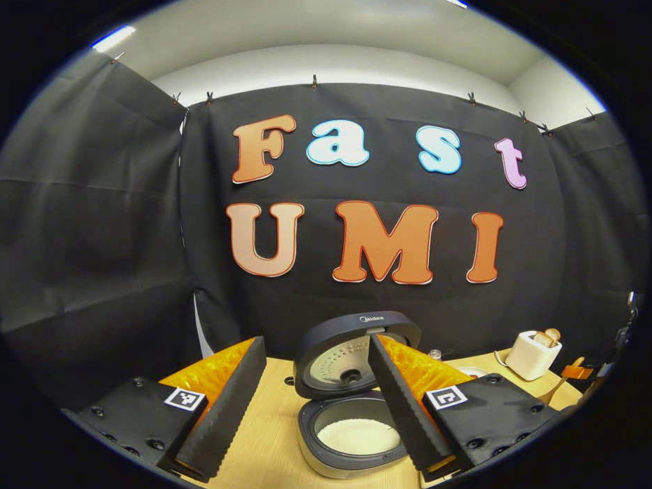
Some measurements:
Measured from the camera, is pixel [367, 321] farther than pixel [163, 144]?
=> no
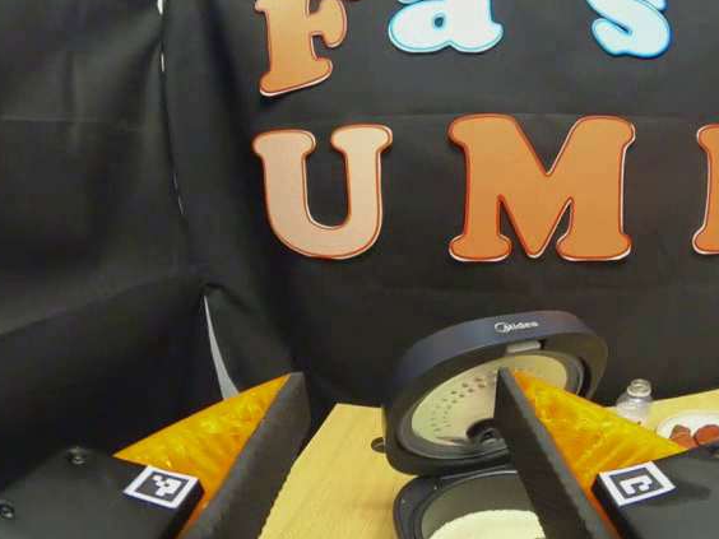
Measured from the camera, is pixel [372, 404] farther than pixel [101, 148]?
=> yes
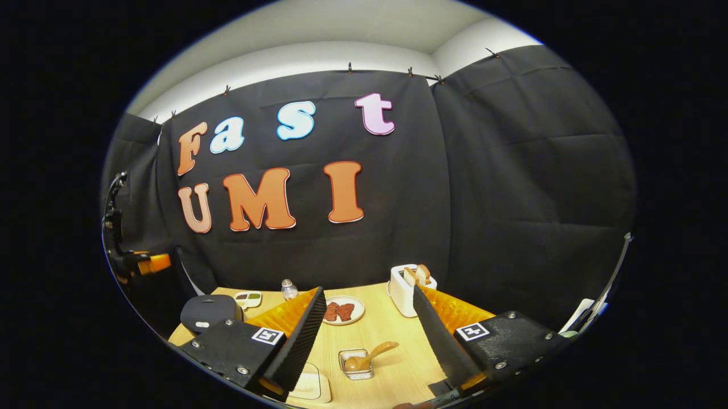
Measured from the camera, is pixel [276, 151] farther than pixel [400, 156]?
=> no
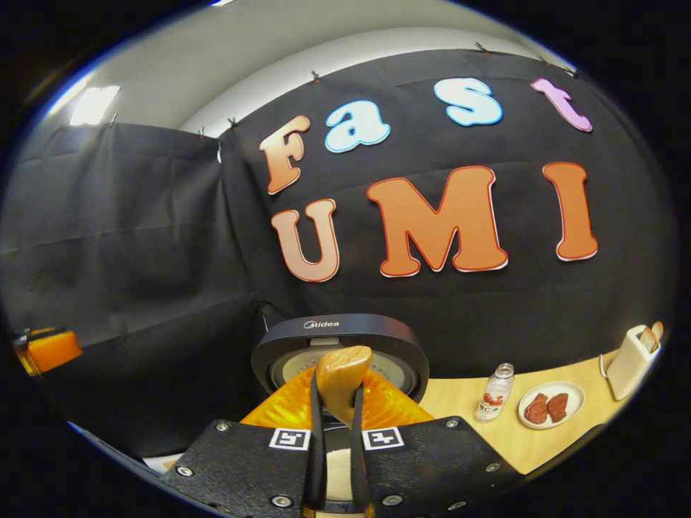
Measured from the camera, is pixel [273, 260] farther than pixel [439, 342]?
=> yes
